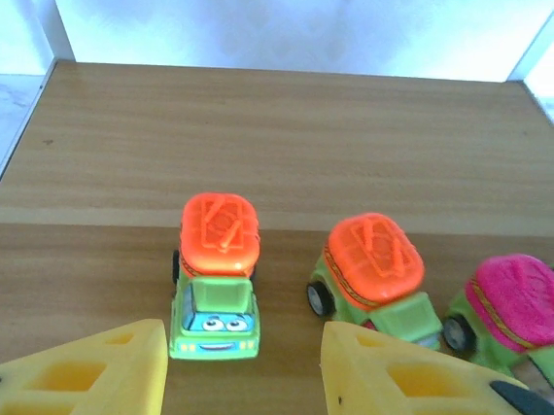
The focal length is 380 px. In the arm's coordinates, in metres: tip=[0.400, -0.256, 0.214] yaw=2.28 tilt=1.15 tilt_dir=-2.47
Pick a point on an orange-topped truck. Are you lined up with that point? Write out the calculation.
Orange-topped truck: pixel (216, 283)
Spot straight below the gripper: (235, 381)
Gap right in the picture ≈ -0.009 m
Gap up in the picture ≈ 0.021 m
Picture right, in the arm's axes = (cos(yaw), sin(yaw)) = (cos(2.28), sin(2.28)) = (-0.651, 0.759)
Picture up, in the arm's axes = (-sin(yaw), cos(yaw)) = (-0.759, -0.651)
Move = gap right · picture right + gap up · picture up = -0.009 · (-0.651, 0.759) + 0.021 · (-0.759, -0.651) = (-0.010, -0.021) m
New position = tip + move = (0.400, -0.256) + (-0.010, -0.021) = (0.390, -0.277) m
Length of the move = √((-0.010)² + (-0.021)²) = 0.023 m
Lined up (within 0.02 m)? 0.023 ≥ 0.02, so no
